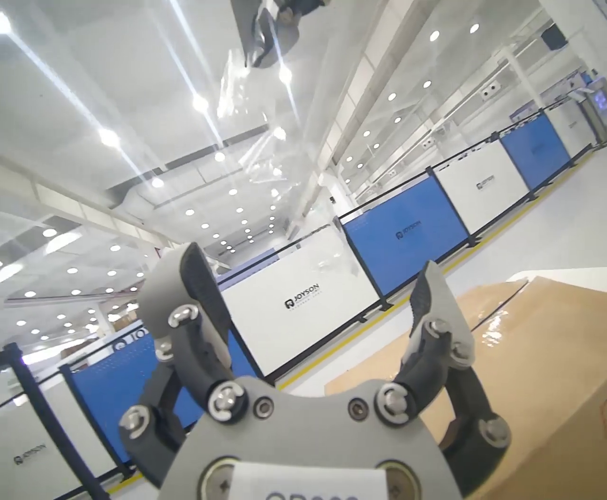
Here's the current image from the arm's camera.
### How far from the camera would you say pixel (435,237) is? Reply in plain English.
Somewhere near 2.69 m.

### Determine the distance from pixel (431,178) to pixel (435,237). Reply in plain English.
About 0.74 m, straight-line.

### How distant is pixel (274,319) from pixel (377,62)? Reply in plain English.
About 7.28 m, straight-line.

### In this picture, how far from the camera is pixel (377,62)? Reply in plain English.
Its depth is about 5.98 m.

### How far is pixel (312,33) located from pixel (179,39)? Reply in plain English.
Somewhere around 3.22 m.

